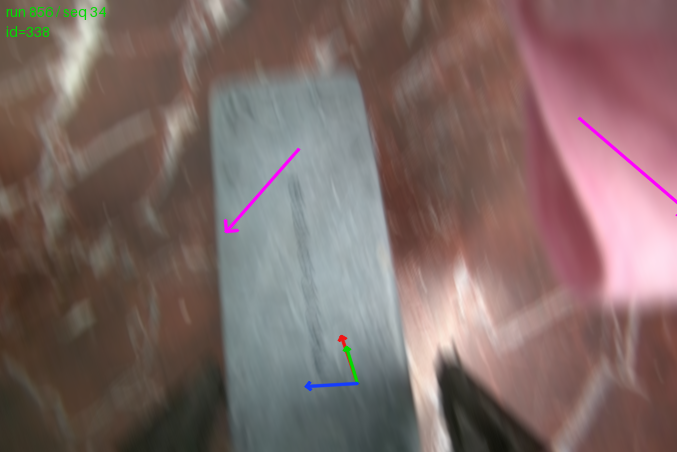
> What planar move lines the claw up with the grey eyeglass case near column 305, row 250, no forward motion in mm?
left by 9 / up by 37
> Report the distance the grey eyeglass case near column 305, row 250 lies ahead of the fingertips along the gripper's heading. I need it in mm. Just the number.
18
